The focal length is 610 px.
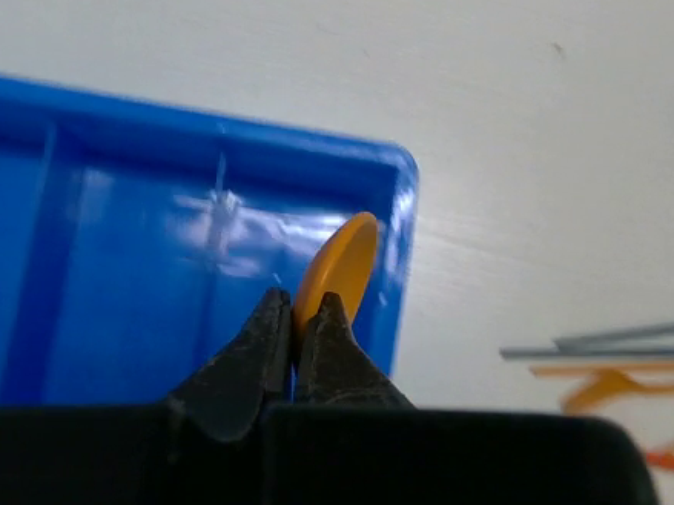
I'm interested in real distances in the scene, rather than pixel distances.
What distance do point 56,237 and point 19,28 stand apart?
13.6 cm

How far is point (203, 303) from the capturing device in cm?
34.0

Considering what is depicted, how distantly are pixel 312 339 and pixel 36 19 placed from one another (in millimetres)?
332

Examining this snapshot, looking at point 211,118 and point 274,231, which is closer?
point 211,118

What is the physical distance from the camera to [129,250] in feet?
1.110

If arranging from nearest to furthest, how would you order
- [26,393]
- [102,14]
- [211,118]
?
[211,118], [26,393], [102,14]

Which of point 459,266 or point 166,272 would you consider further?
point 459,266

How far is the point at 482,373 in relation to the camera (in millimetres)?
360

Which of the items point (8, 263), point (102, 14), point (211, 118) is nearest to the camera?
point (211, 118)

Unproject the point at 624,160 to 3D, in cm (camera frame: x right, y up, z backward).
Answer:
(18.3, 5.9, -38.3)

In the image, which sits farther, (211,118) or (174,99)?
(174,99)

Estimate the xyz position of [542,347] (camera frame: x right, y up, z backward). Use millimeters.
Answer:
(124, -57, -366)

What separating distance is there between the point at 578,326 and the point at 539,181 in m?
0.091

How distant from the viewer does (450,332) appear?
36.0 centimetres

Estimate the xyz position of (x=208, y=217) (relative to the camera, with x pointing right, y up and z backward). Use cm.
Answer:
(-7.4, 2.0, -34.5)

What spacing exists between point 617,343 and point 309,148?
232mm

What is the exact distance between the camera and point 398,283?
0.275 meters

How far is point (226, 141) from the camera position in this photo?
276mm

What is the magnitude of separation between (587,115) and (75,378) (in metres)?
0.345

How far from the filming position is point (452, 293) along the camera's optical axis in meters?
0.362

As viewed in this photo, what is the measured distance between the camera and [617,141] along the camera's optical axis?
0.383 m

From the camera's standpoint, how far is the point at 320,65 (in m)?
0.364

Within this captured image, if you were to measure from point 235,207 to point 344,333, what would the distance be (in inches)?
9.64
